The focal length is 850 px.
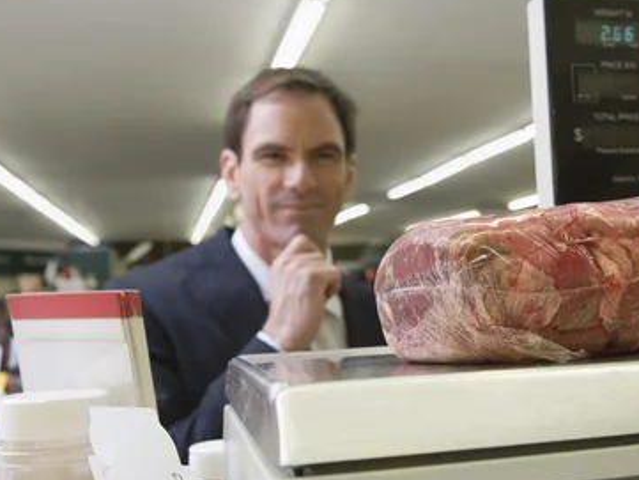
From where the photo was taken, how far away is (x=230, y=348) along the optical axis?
4.31 feet

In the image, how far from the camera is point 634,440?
417 mm

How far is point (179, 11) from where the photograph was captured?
14.6ft

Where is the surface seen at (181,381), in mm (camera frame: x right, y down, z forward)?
(-208, 215, 1316)

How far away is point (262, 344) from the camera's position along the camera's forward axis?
3.48 ft

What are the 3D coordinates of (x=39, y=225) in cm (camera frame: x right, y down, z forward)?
(-423, -21, 1339)

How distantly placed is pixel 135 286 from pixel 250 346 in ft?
1.32

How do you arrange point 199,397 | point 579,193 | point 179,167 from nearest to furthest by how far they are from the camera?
point 579,193, point 199,397, point 179,167

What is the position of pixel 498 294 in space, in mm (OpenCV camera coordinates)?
(100, 31, 468)

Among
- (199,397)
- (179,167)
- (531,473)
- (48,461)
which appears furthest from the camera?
(179,167)

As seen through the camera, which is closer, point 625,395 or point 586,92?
point 625,395

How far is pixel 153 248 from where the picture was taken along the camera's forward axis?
54.9 ft

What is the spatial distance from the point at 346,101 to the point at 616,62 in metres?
0.77

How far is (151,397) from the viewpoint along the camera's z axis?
2.27ft

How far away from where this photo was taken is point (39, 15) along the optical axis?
4.56 m

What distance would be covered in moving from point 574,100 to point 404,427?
1.75 ft

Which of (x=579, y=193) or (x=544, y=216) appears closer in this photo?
(x=544, y=216)

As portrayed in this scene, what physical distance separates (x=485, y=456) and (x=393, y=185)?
9.61 m

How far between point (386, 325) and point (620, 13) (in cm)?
48

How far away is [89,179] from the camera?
9550mm

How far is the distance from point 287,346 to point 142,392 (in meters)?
0.40

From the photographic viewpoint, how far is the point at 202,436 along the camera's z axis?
0.97 m

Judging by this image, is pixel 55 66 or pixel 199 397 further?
pixel 55 66
